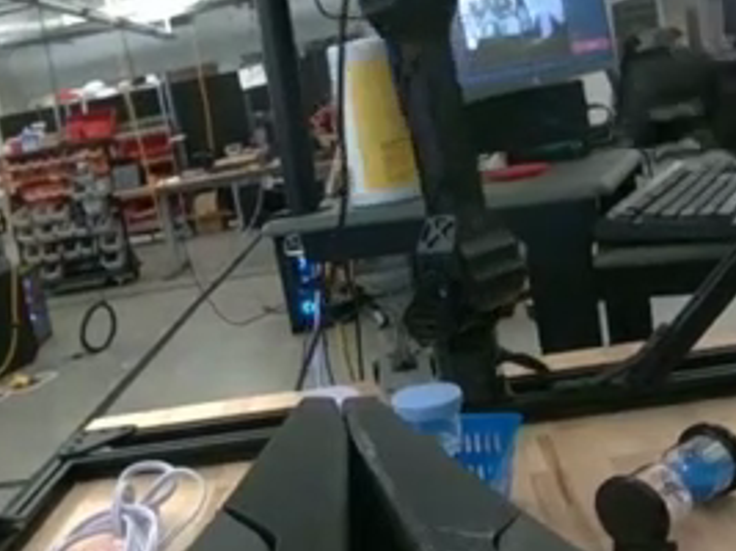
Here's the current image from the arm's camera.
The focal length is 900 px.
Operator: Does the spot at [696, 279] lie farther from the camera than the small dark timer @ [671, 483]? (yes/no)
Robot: Yes.
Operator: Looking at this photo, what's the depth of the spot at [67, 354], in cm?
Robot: 465.4 centimeters.
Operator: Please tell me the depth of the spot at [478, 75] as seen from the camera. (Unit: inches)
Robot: 47.4 inches.
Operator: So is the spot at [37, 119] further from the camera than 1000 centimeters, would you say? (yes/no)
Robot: No.
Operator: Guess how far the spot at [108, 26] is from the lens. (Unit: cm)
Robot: 529.3 centimeters.
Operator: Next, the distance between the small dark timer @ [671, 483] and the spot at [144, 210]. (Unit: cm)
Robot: 531.8 centimeters.
